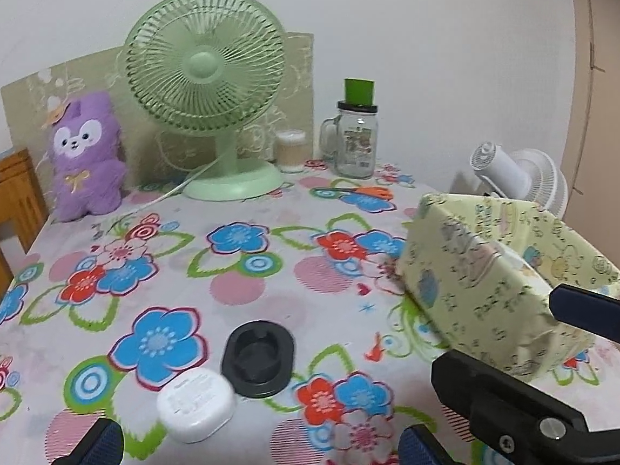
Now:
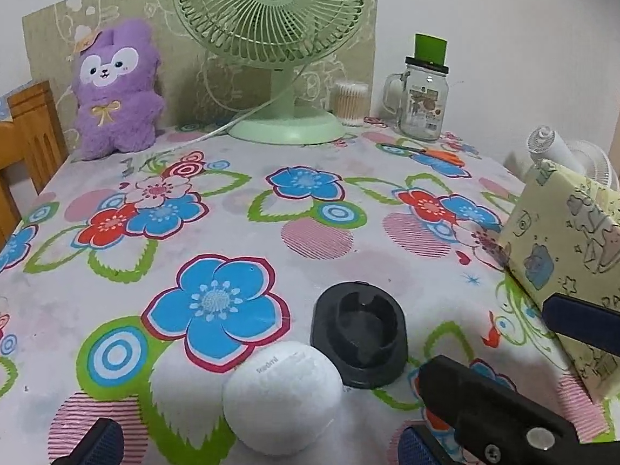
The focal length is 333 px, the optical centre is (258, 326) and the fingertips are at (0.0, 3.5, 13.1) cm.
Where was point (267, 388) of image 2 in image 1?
[180, 399]
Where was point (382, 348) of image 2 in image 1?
[265, 368]
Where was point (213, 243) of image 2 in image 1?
[159, 298]
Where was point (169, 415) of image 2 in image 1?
[124, 420]
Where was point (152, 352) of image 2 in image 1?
[114, 380]
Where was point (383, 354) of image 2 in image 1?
[267, 373]
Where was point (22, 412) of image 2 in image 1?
[26, 425]
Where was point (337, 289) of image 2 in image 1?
[243, 328]
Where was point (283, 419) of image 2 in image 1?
[189, 419]
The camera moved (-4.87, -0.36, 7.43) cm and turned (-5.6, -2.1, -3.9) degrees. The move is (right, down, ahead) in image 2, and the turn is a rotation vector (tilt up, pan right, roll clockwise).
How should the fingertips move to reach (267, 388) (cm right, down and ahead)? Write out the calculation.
In image 1: (180, 399)
Lens distortion: small
Corrected for the turn = (180, 399) rotated by (5.6, 2.1, 3.9) degrees = (190, 360)
Shift in x = 190 − 267 = -77 px
Pixels from centre = 190 − 258 = -68 px
Depth = (focal length × move right − pixels from centre × move ahead) / shift = (333 × (-4.87) − (-68) × 7.43) / (-77) = (-1621.71 − (-505.24)) / (-77) = -1116.47 / (-77) = 14.5 cm
Right of the camera = (x − centre x) × depth / focal length = (267 − 258) × 14.5 / 333 = 0.4 cm
Down from the camera = (y − centre y) × depth / focal length = (388 − 326) × 14.5 / 333 = 2.7 cm
From the fingertips = (right, down, depth) − fingertips = (0.4, 2.7, 14.5) − (0.0, 3.5, 13.1) = (0.4, -0.8, 1.4) cm
Between the fingers? no
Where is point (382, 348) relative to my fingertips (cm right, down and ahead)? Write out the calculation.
In image 1: (265, 368)
Lens distortion: small
Corrected for the turn = (265, 368) rotated by (5.6, 2.1, 3.9) degrees = (275, 336)
Shift in x = 275 − 382 = -107 px
Pixels from centre = 275 − 258 = 17 px
Depth = (focal length × move right − pixels from centre × move ahead) / shift = (333 × (-4.87) − 17 × 7.43) / (-107) = (-1621.71 − 126.31) / (-107) = -1748.02 / (-107) = 16.3 cm
Right of the camera ≈ 6.4 cm
Down from the camera ≈ 1.1 cm
From the fingertips = (right, down, depth) − fingertips = (6.4, 1.1, 16.3) − (0.0, 3.5, 13.1) = (6.4, -2.4, 3.2) cm
Between the fingers? no
